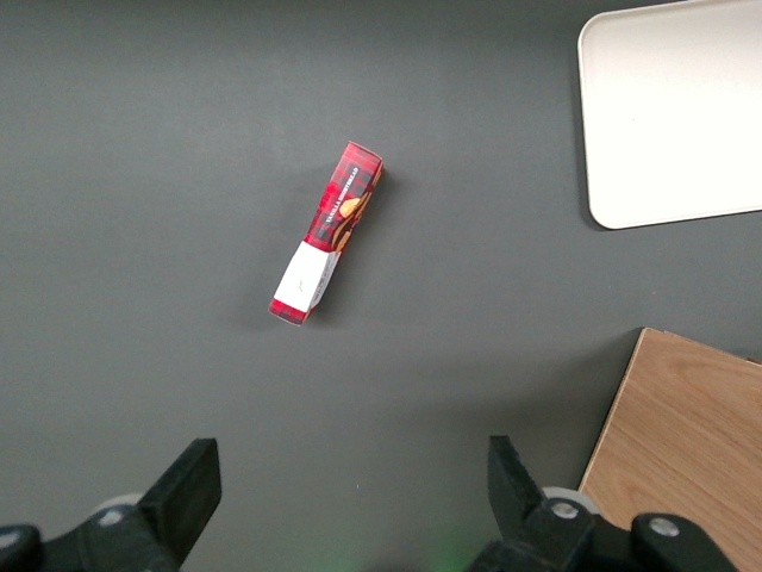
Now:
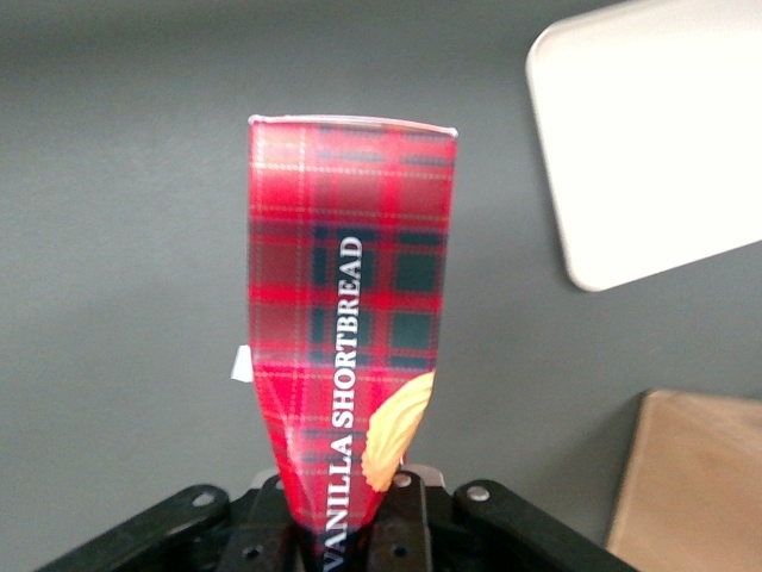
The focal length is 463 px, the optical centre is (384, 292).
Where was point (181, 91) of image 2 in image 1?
[318, 25]
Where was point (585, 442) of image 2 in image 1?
[584, 362]
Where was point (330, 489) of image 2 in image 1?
moved
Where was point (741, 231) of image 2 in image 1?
[741, 203]
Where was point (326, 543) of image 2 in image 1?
moved
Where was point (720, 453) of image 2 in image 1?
[691, 359]
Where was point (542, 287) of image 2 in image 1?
[565, 220]
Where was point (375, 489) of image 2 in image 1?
moved
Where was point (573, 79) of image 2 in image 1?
[613, 57]
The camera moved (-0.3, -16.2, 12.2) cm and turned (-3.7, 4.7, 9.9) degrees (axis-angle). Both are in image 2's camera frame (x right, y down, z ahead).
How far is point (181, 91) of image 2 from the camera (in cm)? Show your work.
In image 1: (318, 25)
Lens distortion: small
Without the rotation = (318, 25) rotated by (3.7, -4.7, -9.9) degrees = (225, -2)
Shift in y = -2 - 91 = -93 px
Pixels from centre = -2 - 292 = -294 px
Depth = (focal length * move down - pixels from centre * move ahead) / shift = (463 * (-16.2) - (-294) * 12.2) / (-93) = (-7500.6 - (-3586.8)) / (-93) = -3913.8 / (-93) = 42.1 cm
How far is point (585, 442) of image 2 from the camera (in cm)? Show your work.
In image 1: (584, 362)
Lens distortion: small
Without the rotation = (584, 362) rotated by (3.7, -4.7, -9.9) degrees = (546, 299)
Shift in y = 299 - 442 = -143 px
Pixels from centre = 299 - 292 = 7 px
Depth = (focal length * move down - pixels from centre * move ahead) / shift = (463 * (-16.2) - 7 * 12.2) / (-143) = (-7500.6 - 85.4) / (-143) = -7586 / (-143) = 53.0 cm
